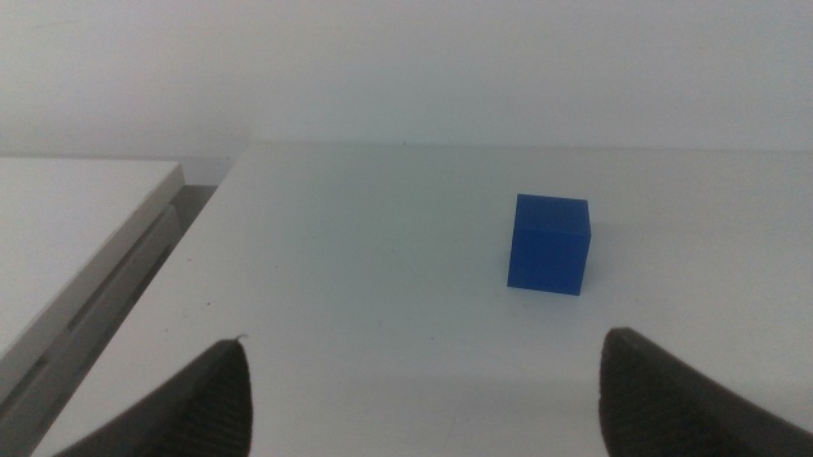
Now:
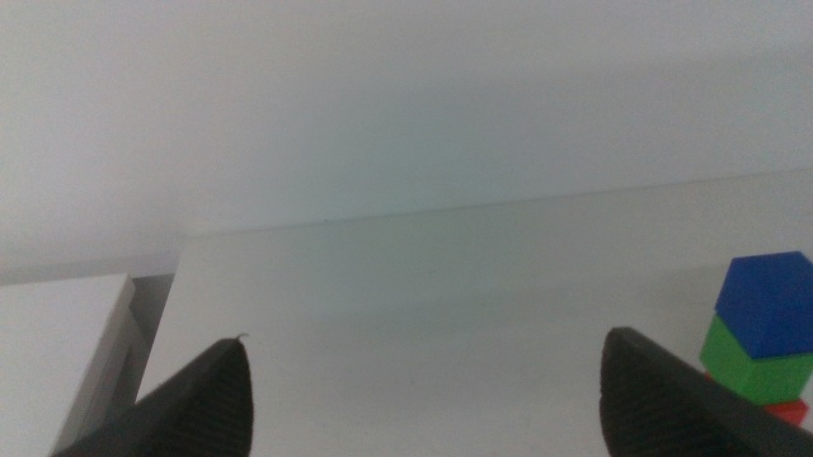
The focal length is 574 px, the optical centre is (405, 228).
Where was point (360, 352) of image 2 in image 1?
[430, 263]
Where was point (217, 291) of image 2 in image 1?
[271, 190]
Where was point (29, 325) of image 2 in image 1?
[59, 194]
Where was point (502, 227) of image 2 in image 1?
[612, 171]
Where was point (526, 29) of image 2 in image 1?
out of view
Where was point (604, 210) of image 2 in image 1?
[740, 169]
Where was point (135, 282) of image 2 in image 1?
[183, 184]
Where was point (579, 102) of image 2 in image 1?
[728, 29]
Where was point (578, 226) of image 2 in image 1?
[709, 180]
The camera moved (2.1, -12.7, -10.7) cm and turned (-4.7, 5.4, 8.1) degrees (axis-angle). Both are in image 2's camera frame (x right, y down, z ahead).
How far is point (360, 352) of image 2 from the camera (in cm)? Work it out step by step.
Match in image 1: (430, 263)
Lens distortion: small
Without the rotation = (430, 263) rotated by (4.7, -5.4, -8.1) degrees = (377, 216)
Shift in y = 216 - 352 = -136 px
Pixels from centre = 216 - 228 = -12 px
Depth = (focal length × move down - pixels from centre × move ahead) / shift = (574 × (-12.7) - (-12) × (-10.7)) / (-136) = (-7289.8 - 128.4) / (-136) = -7418.2 / (-136) = 54.5 cm
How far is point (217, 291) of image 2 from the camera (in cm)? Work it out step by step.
Match in image 1: (271, 190)
Lens distortion: small
Without the rotation = (271, 190) rotated by (4.7, -5.4, -8.1) degrees = (204, 165)
Shift in y = 165 - 291 = -126 px
Pixels from centre = 165 - 228 = -63 px
Depth = (focal length × move down - pixels from centre × move ahead) / shift = (574 × (-12.7) - (-63) × (-10.7)) / (-126) = (-7289.8 - 674.1) / (-126) = -7963.9 / (-126) = 63.2 cm
